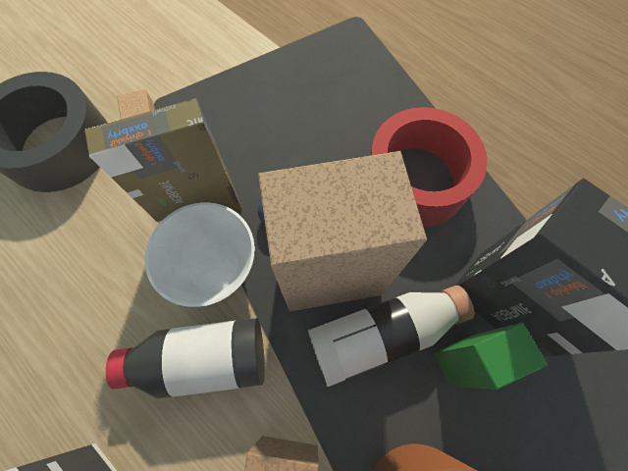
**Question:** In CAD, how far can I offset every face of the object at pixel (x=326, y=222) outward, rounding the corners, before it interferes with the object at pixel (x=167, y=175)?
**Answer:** 60 mm

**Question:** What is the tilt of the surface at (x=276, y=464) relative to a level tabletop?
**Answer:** 2°

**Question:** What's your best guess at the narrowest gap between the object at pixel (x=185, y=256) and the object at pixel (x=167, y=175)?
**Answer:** 5 mm

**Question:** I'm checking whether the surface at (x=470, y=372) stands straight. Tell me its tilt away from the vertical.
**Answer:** 0°

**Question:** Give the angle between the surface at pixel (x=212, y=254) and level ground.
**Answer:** 0°

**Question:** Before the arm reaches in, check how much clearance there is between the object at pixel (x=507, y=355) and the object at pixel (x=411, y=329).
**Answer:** 8 mm

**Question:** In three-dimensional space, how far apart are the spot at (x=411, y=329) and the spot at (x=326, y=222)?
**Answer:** 134 mm

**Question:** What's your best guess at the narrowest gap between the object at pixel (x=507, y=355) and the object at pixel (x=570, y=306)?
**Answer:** 20 mm

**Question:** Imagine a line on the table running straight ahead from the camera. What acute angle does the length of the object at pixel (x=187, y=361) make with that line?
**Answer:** 84°

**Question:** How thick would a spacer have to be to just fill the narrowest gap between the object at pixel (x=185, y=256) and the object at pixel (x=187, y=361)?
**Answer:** 16 mm

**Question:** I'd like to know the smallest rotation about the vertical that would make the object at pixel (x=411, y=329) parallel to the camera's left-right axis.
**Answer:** 20°

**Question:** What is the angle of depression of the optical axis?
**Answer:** 70°

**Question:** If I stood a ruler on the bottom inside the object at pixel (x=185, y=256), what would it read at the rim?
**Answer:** 46 mm

